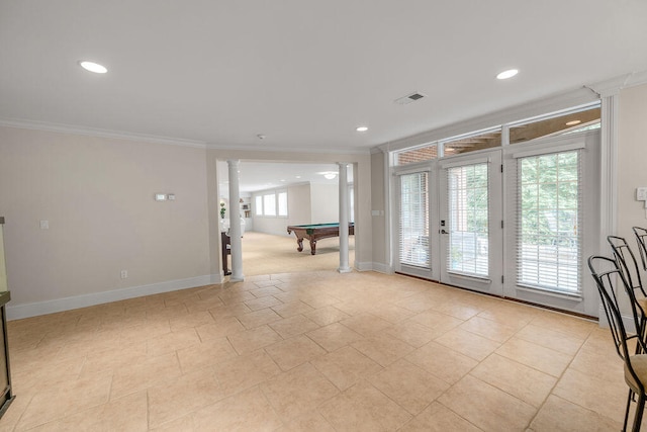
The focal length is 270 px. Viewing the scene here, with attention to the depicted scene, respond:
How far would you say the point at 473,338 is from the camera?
257 cm

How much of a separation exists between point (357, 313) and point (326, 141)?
9.46 ft

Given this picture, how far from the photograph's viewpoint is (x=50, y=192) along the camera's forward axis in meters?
3.44

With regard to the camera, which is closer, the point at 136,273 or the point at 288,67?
the point at 288,67

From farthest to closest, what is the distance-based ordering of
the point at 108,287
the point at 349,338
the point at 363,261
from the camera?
the point at 363,261 → the point at 108,287 → the point at 349,338

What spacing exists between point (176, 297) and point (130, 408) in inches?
93.1

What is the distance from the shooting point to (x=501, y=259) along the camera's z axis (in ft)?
11.6

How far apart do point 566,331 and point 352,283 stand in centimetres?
267

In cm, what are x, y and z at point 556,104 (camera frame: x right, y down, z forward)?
(255, -122, 295)

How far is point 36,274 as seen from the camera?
11.1 ft

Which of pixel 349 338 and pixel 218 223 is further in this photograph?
pixel 218 223

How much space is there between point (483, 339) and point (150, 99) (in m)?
4.03

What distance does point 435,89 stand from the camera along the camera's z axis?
265 centimetres

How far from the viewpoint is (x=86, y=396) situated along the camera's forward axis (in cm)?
191

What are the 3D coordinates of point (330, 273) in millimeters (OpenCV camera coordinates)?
(128, 1120, 5238)

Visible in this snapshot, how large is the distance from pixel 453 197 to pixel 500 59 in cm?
224

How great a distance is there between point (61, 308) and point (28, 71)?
294 centimetres

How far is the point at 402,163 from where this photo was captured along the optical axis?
491 centimetres

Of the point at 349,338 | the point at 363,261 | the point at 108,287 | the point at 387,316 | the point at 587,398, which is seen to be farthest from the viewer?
the point at 363,261

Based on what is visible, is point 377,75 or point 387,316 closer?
point 377,75

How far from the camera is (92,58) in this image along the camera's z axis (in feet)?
6.46

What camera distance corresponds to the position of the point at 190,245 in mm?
4484

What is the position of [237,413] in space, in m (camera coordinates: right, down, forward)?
(-0.55, 1.25, 1.70)
